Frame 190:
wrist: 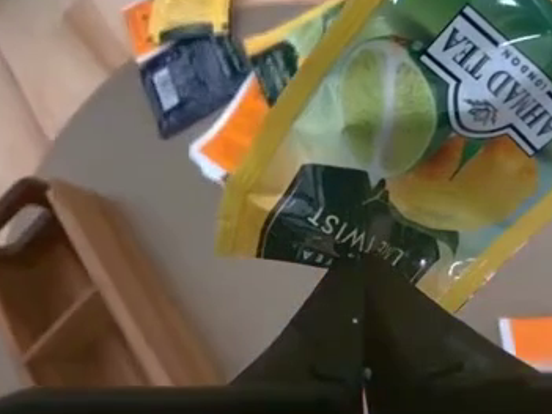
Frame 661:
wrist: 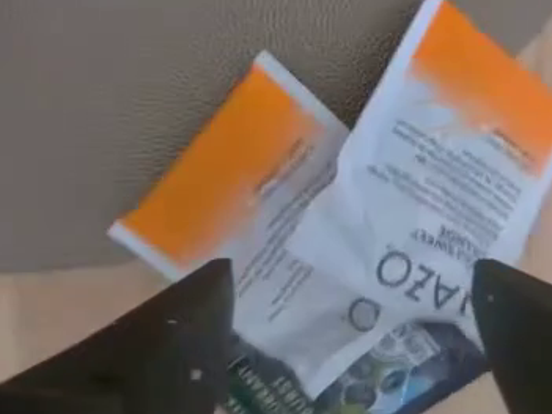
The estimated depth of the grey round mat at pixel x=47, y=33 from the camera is 0.128 metres.
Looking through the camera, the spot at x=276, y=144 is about 0.133 metres away.
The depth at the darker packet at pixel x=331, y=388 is 0.152 metres.
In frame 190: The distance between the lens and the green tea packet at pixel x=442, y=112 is 0.087 metres.
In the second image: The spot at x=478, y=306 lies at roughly 0.101 metres from the camera.
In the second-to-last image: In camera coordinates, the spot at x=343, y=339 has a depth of 0.069 metres.
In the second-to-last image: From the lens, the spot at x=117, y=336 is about 0.325 metres away.
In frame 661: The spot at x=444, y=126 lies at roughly 0.135 metres from the camera.
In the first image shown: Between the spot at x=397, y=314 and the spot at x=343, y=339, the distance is 0.012 metres.
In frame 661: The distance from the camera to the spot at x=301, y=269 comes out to 0.139 metres.
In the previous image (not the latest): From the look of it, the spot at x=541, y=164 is 0.093 metres from the camera.
